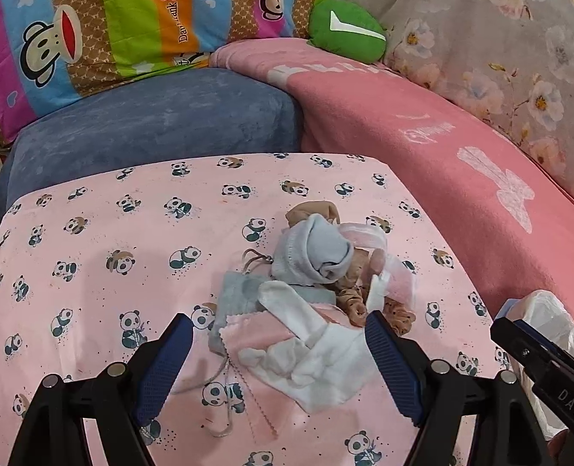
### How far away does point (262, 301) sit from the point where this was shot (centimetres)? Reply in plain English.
Looks like 18.0 cm.

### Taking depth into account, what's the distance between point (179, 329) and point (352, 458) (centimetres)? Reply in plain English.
The distance is about 17.1 cm.

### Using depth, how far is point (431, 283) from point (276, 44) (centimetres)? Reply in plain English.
Approximately 90.2 cm.

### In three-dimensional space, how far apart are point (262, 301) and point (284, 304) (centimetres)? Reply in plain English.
About 1.5 cm apart.

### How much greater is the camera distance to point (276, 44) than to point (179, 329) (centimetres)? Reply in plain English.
Approximately 66.0 cm.

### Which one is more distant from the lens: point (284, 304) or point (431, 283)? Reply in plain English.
Point (431, 283), by depth.

